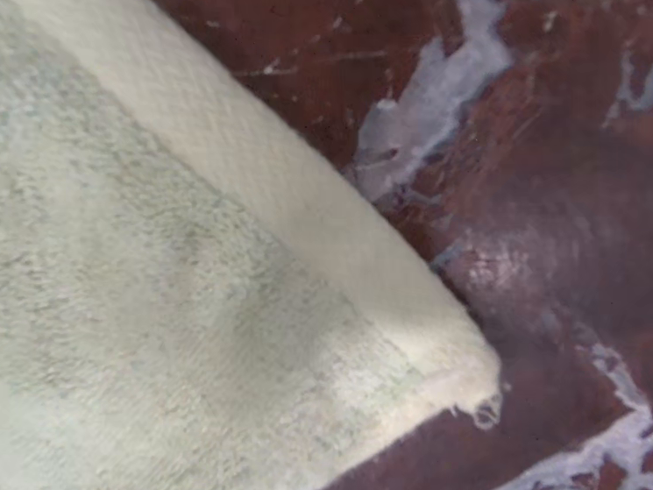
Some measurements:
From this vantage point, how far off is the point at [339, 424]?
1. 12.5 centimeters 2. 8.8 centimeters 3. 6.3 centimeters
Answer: 1
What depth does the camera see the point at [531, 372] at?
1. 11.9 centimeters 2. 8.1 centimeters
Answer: 1
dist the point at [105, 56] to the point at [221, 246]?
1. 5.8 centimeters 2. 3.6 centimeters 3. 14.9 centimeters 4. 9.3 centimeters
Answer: 2
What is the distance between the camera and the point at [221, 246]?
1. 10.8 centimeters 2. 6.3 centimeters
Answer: 1
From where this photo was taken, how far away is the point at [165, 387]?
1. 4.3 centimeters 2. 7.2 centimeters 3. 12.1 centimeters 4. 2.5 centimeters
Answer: 3
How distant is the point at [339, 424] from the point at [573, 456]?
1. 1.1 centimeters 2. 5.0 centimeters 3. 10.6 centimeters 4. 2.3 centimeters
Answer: 2
